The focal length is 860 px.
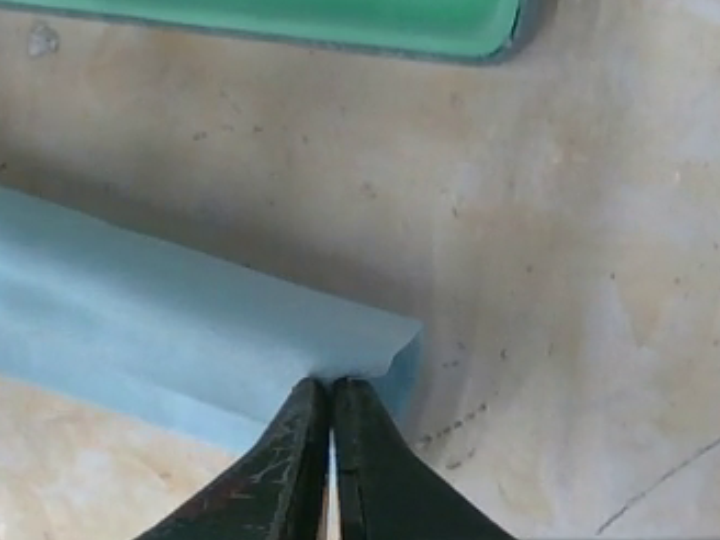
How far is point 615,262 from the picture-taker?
0.546 ft

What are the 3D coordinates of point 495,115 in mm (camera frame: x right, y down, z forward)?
(26, -30, 169)

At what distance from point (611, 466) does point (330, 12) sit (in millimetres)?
108

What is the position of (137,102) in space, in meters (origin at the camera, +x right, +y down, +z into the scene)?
(-0.051, -0.039, 0.198)

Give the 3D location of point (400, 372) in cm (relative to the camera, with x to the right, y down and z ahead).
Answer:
(0.8, 1.9, 15.9)

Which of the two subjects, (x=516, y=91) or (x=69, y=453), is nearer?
(x=516, y=91)

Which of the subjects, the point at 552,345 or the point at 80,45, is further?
the point at 80,45

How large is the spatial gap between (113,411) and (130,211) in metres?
0.053

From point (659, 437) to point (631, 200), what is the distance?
48mm

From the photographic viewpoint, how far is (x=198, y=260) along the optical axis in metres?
0.174

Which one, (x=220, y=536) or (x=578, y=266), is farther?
(x=578, y=266)

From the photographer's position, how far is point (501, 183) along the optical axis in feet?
0.563

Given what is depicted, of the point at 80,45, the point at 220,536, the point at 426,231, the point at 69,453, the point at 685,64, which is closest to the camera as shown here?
the point at 220,536

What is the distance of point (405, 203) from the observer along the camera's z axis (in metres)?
0.180

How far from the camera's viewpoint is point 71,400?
224 mm

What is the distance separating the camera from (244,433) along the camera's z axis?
18.4 centimetres

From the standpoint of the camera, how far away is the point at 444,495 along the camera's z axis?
9.3cm

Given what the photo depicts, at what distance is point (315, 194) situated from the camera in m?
0.187

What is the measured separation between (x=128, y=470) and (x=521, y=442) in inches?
4.07

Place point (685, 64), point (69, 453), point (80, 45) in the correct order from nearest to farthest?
point (685, 64) → point (80, 45) → point (69, 453)

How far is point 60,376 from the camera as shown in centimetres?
21.1

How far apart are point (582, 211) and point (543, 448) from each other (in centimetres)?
5.0

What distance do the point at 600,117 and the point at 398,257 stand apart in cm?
5.0
